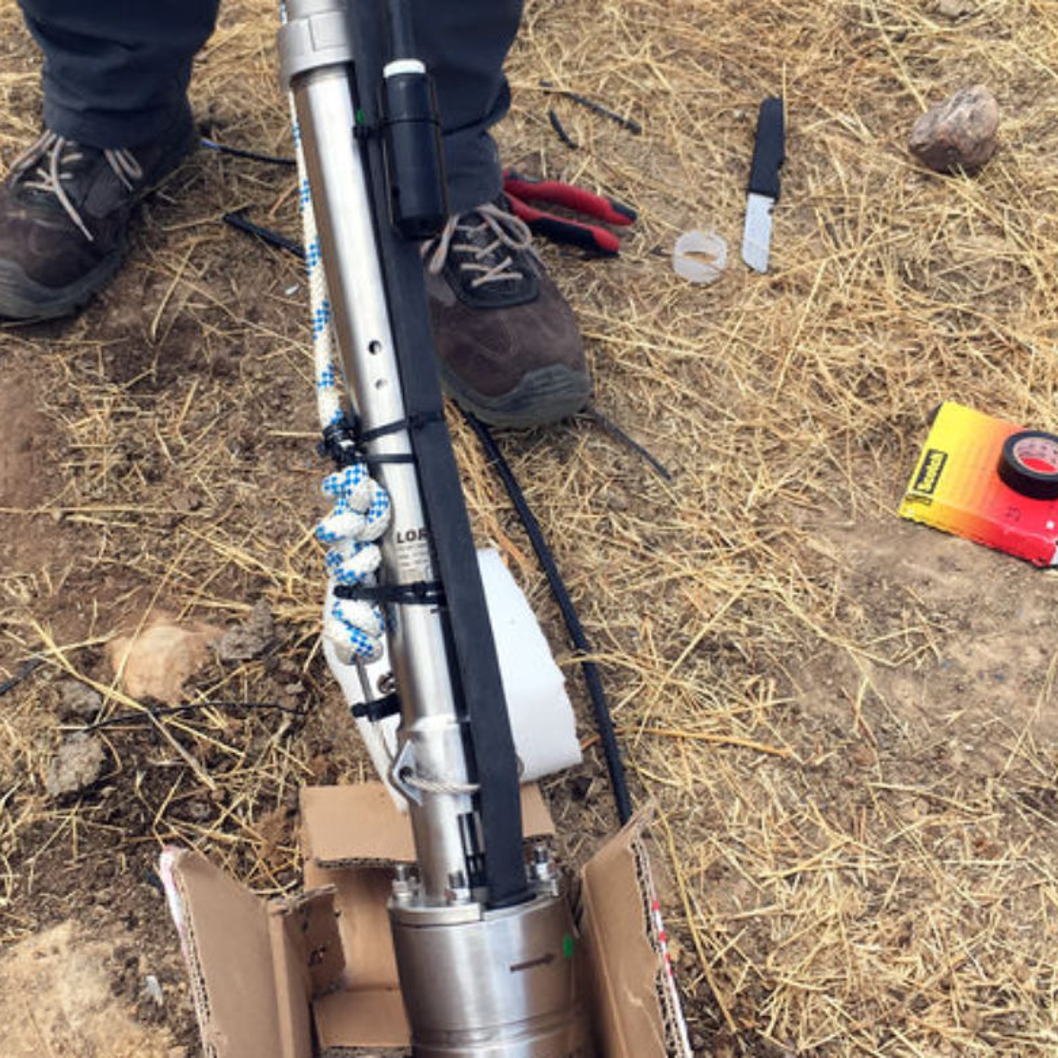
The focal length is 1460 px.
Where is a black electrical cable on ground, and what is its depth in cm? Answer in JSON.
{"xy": [566, 619], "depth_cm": 131.8}
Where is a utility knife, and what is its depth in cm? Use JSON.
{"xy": [762, 185], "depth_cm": 166.5}
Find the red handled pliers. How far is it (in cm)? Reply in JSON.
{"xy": [566, 202], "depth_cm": 162.3}
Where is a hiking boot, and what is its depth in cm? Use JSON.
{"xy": [61, 224], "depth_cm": 144.8}
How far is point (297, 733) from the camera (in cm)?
125.0
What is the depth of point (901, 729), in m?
1.289
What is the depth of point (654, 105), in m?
1.757
